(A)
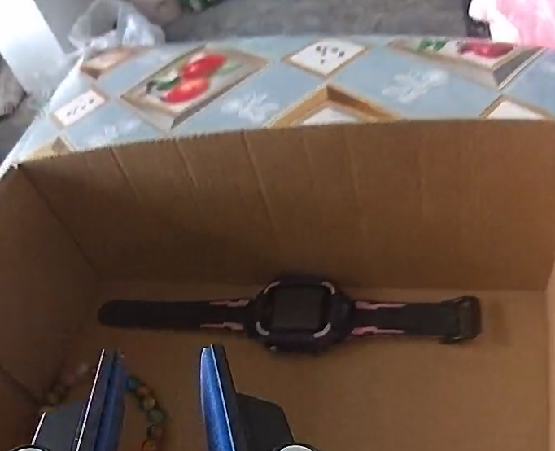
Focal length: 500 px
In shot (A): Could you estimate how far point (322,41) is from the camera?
48.1 centimetres.
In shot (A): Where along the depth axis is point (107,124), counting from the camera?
48.8 centimetres.
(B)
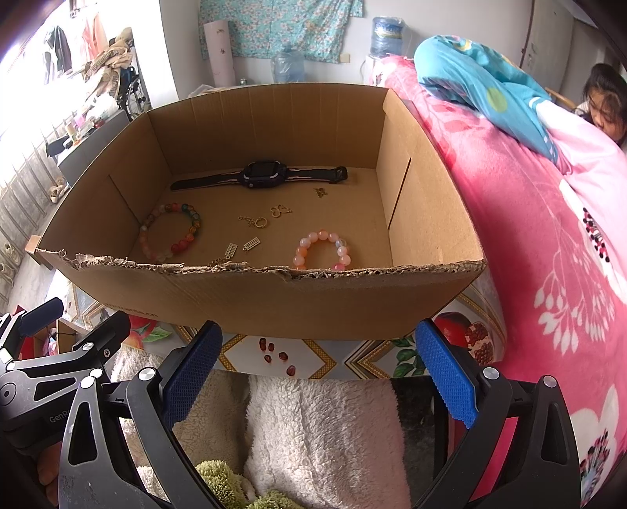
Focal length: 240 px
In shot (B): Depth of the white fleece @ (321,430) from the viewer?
15.7 centimetres.
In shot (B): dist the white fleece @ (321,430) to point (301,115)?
32.8 centimetres.
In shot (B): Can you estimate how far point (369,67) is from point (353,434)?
220.6 centimetres.
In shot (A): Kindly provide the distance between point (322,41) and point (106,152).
30.9 centimetres.
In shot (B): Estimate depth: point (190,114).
24.0 centimetres.
